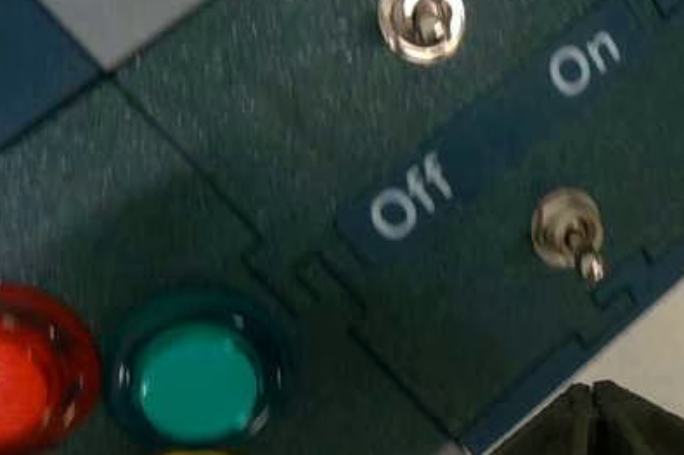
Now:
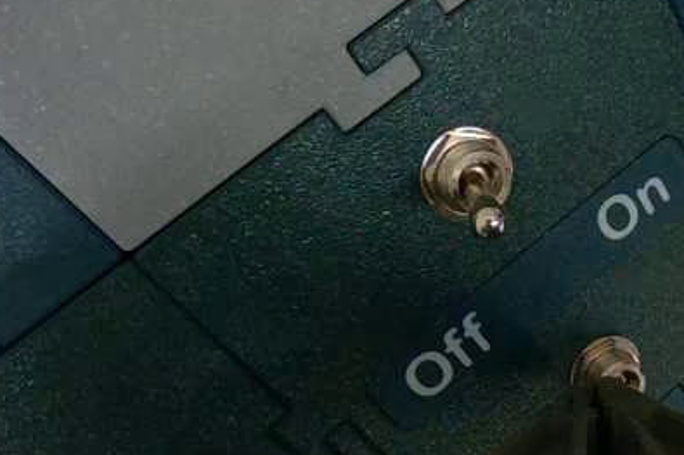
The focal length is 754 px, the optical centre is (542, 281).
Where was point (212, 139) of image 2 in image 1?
out of view
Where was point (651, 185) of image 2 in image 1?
[602, 43]
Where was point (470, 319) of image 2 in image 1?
[431, 160]
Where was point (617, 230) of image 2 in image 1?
[570, 86]
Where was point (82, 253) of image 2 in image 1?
[65, 68]
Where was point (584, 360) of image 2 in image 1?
[543, 211]
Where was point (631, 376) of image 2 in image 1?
[587, 224]
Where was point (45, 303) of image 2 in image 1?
[33, 113]
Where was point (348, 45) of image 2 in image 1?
out of view
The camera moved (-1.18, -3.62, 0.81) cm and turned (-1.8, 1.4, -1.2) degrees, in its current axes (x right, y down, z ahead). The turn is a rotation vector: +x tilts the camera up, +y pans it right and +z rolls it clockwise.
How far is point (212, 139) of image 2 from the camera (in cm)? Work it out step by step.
Match in image 1: out of view, so can't triangulate
Estimated depth ≈ 11.3 cm
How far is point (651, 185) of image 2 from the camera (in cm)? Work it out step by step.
Match in image 1: (602, 43)
Lens distortion: small
Corrected for the turn = (602, 43) rotated by (1.8, -1.4, 1.2) degrees = (589, 18)
Disparity in y = 18 - 185 = -167 px
Pixels from centre = 18 - 281 = -263 px
Depth = (focal length × move down - pixels from centre × move ahead) / disparity = (754 × (-3.62) - (-263) × 0.81) / (-167) = (-2729.48 - (-213.03)) / (-167) = -2516.45 / (-167) = 15.1 cm
